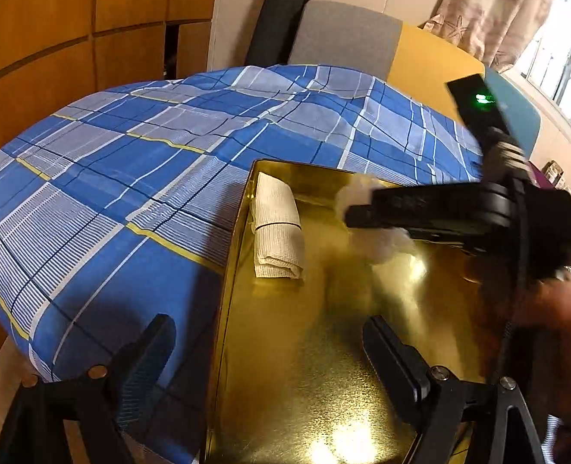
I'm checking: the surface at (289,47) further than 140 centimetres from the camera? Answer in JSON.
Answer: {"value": false}
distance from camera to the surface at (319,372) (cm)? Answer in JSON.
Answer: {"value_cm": 17}
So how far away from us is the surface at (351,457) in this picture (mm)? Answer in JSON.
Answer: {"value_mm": 127}
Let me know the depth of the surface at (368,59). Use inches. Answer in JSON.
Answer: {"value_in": 32}
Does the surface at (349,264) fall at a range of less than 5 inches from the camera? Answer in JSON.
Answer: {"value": false}
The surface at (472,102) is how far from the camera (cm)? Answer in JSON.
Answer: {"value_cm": 11}
